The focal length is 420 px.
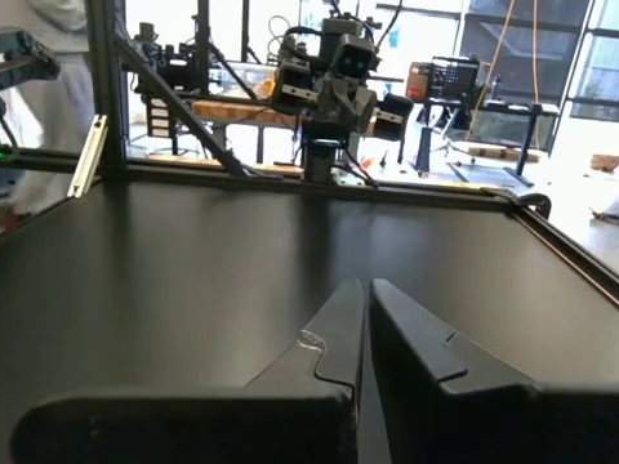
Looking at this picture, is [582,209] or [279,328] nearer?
[279,328]

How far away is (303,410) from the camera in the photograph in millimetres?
34

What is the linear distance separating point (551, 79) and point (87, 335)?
4.032 m

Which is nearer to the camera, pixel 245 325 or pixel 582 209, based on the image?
pixel 245 325

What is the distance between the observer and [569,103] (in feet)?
11.392

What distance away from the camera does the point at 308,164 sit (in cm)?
73.5

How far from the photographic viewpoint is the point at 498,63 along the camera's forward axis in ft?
11.094

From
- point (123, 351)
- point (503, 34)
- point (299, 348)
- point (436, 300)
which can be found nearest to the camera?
point (299, 348)

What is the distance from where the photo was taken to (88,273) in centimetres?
44.3

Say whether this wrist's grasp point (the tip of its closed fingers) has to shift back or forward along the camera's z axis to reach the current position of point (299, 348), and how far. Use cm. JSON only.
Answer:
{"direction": "back", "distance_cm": 4.1}

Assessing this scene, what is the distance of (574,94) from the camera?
3444mm

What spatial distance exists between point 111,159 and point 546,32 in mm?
3752

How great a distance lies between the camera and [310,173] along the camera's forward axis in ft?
2.430

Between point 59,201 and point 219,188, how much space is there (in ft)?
0.781

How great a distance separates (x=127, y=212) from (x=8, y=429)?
36.9cm

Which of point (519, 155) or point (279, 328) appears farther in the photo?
point (519, 155)

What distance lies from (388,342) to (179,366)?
0.938 ft

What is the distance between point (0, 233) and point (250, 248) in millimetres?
290

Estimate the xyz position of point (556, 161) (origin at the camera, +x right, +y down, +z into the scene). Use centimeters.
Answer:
(219.7, -62.5, 358.4)

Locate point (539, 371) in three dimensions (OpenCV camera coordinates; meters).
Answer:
(0.200, 0.122, 0.350)

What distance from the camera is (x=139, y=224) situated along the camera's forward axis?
0.563 metres

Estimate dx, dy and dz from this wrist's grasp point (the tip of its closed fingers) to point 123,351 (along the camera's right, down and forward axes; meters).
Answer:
(-0.166, 0.077, 0.234)

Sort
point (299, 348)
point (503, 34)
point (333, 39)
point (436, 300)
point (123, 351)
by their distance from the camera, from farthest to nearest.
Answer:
point (503, 34), point (333, 39), point (436, 300), point (123, 351), point (299, 348)

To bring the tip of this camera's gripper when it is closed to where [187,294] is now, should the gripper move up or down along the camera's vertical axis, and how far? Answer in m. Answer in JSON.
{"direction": "down", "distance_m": 0.043}

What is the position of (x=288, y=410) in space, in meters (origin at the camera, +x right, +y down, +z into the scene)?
(-0.002, 0.014, 0.034)

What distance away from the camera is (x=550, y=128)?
3.469 m

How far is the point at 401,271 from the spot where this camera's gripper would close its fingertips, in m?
0.402
